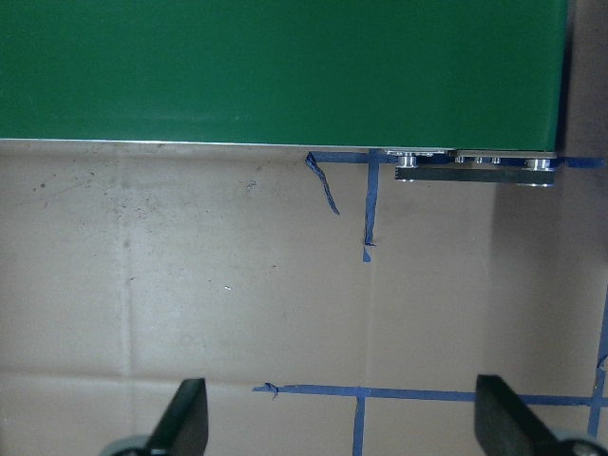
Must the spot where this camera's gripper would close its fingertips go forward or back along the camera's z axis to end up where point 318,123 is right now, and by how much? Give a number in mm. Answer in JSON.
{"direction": "forward", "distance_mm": 193}

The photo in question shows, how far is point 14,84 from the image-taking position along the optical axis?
363 millimetres

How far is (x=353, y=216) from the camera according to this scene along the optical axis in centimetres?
43.2

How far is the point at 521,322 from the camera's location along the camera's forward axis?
0.438m

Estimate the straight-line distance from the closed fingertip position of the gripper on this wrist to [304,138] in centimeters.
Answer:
23.4

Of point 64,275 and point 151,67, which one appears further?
point 64,275

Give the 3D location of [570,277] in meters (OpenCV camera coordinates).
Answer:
(0.256, 0.052, 0.429)

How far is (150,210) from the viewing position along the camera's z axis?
0.441 metres

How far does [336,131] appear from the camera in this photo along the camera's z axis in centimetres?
35.2

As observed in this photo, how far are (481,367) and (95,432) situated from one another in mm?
420

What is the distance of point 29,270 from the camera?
45.6 cm

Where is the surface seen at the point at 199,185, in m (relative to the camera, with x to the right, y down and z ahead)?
(-0.109, -0.039, 0.435)

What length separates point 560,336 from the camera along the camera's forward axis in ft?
1.438

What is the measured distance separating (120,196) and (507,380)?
1.428ft

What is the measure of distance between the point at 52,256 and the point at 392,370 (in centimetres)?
37.0

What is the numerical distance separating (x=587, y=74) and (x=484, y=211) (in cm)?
15.3

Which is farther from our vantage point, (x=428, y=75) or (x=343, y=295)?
(x=343, y=295)

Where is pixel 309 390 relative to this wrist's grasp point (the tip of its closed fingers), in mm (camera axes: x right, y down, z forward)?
(-11, 114, 301)

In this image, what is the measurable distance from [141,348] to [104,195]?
0.164m

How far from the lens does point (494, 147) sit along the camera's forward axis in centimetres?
34.6

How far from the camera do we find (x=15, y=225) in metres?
0.450

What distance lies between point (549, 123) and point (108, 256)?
0.423 metres

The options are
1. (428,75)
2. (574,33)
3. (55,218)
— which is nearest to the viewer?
(428,75)

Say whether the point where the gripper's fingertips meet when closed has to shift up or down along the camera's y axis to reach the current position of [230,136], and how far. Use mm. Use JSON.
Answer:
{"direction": "up", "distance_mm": 132}

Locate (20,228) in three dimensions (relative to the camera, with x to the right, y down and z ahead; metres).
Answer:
(-0.298, 0.003, 0.450)

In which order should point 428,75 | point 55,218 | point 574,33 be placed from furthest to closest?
point 55,218 → point 574,33 → point 428,75

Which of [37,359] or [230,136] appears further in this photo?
[37,359]
